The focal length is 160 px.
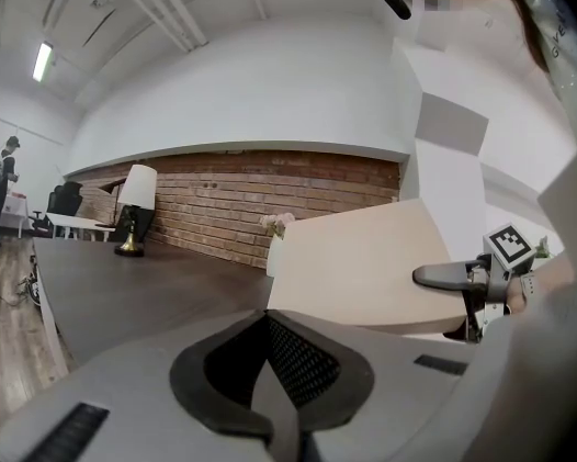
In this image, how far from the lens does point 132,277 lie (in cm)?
34.4

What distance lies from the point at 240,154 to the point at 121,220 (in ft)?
3.741

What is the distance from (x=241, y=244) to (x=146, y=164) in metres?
1.246

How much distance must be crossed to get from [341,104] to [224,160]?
787mm

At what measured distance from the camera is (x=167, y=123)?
95.1 cm

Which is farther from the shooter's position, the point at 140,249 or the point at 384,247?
the point at 140,249

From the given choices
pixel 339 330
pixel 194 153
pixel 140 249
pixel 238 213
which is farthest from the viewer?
pixel 194 153

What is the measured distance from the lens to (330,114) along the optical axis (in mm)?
767

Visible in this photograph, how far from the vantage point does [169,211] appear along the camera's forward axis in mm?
1019

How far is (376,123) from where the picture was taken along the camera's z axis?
731 millimetres

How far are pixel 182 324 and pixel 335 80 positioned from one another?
129.8cm

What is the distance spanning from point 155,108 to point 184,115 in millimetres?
540

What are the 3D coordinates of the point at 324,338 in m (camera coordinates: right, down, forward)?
(0.018, 0.052, 0.074)

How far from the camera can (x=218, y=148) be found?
925 millimetres

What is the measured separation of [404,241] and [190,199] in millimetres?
1162

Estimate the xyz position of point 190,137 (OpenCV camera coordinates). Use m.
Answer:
(-0.641, -0.629, 0.893)

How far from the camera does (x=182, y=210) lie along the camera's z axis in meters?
1.000

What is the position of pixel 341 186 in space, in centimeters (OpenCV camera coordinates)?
(28.9, -23.9, 86.7)

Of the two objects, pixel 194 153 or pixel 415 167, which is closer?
pixel 415 167

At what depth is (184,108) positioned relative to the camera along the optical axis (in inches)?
36.80

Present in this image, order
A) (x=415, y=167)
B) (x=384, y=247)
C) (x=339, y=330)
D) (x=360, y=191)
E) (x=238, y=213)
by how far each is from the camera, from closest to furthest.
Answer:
(x=339, y=330) → (x=384, y=247) → (x=415, y=167) → (x=360, y=191) → (x=238, y=213)

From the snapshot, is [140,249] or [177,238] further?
[177,238]

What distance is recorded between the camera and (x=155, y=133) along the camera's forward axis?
96.5 centimetres
